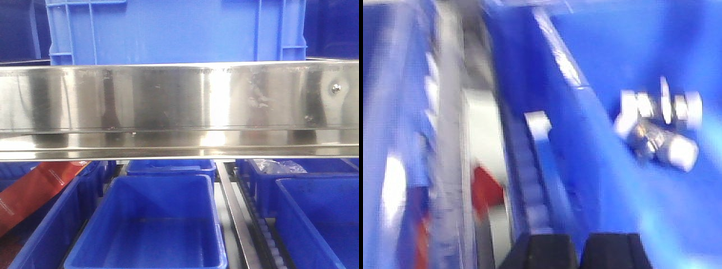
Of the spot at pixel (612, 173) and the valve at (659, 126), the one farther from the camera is the valve at (659, 126).
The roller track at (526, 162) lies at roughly 56 centimeters from the camera.
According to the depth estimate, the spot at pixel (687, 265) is 21 centimeters from the camera.
